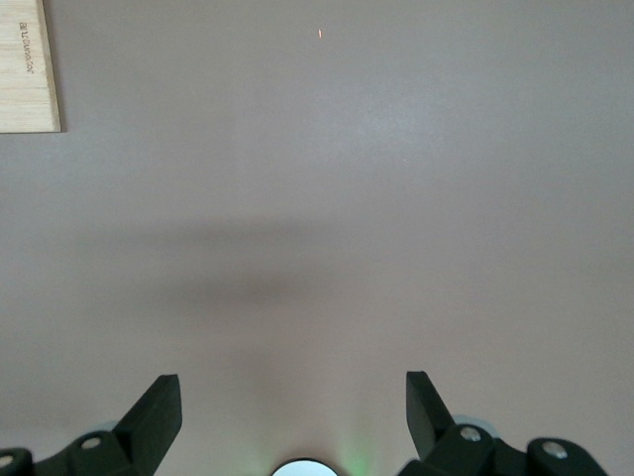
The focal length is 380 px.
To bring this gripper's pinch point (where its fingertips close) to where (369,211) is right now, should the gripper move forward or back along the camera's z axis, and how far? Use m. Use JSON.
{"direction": "forward", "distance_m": 0.457}

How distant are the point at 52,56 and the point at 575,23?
2.582 feet

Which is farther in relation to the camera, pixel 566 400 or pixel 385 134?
pixel 566 400

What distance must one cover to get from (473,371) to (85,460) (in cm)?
68.7

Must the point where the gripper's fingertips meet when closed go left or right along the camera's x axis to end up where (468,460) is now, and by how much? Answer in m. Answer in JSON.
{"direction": "right", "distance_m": 0.048}

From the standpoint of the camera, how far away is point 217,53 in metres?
0.578

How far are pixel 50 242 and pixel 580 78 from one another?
2.909 feet

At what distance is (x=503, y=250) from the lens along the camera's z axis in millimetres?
629

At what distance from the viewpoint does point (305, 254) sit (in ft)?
2.087

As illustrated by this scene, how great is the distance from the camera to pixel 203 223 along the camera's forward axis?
62.9 cm

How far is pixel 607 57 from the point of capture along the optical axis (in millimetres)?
569

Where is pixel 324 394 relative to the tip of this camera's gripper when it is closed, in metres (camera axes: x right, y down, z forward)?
(0.020, 0.217, 0.522)

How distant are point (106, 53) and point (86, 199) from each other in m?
0.231

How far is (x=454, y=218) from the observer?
621 millimetres

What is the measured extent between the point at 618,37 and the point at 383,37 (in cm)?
34.6

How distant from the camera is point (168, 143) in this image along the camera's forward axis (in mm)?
605

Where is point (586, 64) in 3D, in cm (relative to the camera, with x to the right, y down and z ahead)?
(40.3, -26.3, 57.2)

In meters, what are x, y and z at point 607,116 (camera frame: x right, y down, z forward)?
(0.445, -0.190, 0.586)

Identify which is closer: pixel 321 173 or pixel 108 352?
pixel 321 173

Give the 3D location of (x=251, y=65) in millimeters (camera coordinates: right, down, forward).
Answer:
(-104, -264, 581)

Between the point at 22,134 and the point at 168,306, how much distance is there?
0.360 metres

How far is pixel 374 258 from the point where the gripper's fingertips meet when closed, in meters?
0.484

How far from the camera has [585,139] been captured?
0.593 metres

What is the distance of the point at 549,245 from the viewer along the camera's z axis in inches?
24.67

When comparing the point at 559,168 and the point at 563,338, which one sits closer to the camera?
the point at 559,168
